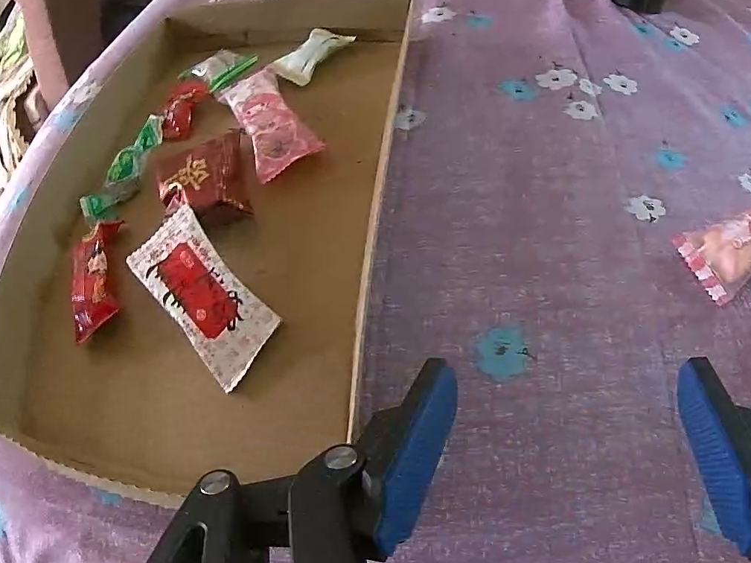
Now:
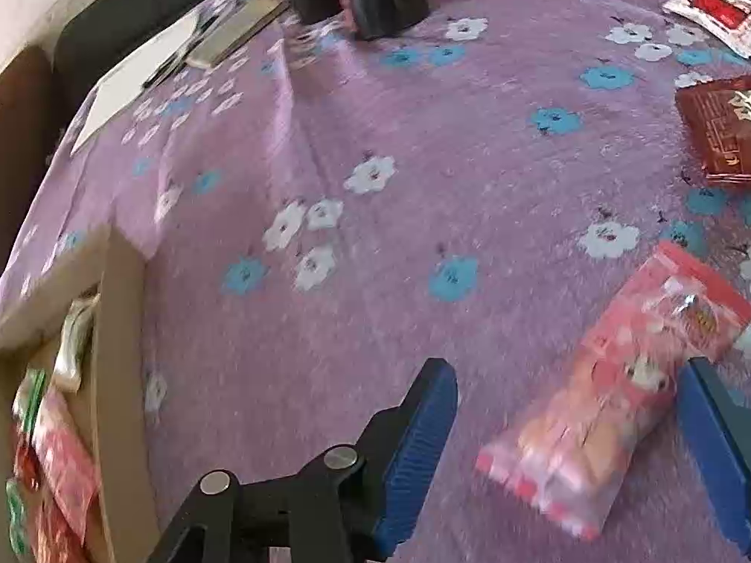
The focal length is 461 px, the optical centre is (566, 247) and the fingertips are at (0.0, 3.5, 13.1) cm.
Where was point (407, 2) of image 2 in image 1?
out of view
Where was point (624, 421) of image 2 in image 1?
out of view
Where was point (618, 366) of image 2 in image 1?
out of view
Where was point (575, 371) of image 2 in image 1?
[738, 220]
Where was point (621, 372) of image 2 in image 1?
out of view
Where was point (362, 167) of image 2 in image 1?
[616, 77]
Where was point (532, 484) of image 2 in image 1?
[702, 262]
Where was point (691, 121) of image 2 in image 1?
out of view
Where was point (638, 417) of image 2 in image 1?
out of view
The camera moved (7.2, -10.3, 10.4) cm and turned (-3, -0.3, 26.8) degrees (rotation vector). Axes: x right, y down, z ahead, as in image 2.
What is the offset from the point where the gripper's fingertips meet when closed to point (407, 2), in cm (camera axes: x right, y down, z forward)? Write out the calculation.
Match in image 1: out of view, so can't triangulate
Depth by eye ≈ 26.4 cm
Right of the camera ≈ -10.7 cm
Down from the camera ≈ -16.4 cm
From the fingertips = (right, down, depth) - fingertips = (-10.7, -16.4, 26.4) - (0.0, 3.5, 13.1) = (-10.7, -19.9, 13.3) cm
Between the fingers? no
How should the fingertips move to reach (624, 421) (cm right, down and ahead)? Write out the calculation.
Match in image 1: out of view, so can't triangulate
Depth by eye ≈ 11.9 cm
Right of the camera ≈ 1.6 cm
Down from the camera ≈ 4.7 cm
From the fingertips = (right, down, depth) - fingertips = (1.6, 4.7, 11.9) - (0.0, 3.5, 13.1) = (1.6, 1.2, -1.2) cm
Between the fingers? yes
